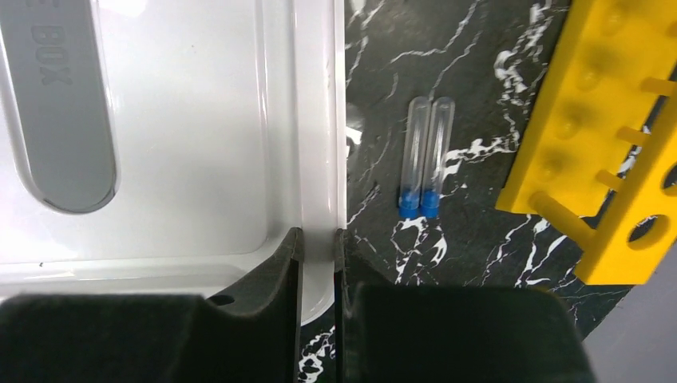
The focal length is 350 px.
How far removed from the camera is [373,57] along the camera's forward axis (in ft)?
0.669

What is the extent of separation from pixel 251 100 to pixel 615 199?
0.593ft

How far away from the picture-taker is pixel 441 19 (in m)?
0.199

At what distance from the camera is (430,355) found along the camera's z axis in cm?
3.1

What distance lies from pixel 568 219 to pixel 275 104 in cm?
19.4

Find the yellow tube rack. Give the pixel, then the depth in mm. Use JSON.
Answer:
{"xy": [591, 120], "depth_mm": 225}

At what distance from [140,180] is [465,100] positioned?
0.192 metres

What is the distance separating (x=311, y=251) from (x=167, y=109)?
8.5 centimetres

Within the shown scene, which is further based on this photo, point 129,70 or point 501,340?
point 129,70

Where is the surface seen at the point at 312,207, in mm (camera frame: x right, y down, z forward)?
(-11, 5, 145)

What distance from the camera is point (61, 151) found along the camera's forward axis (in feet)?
0.479

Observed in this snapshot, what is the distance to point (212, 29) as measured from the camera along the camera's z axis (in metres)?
0.140

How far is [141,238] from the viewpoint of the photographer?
0.153 meters

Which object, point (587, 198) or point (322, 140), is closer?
point (322, 140)

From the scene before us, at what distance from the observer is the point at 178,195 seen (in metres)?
0.151

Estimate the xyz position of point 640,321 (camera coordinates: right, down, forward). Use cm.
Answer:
(30.3, 12.7, 34.4)

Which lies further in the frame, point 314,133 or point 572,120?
point 572,120

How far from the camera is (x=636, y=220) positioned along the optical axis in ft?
0.551
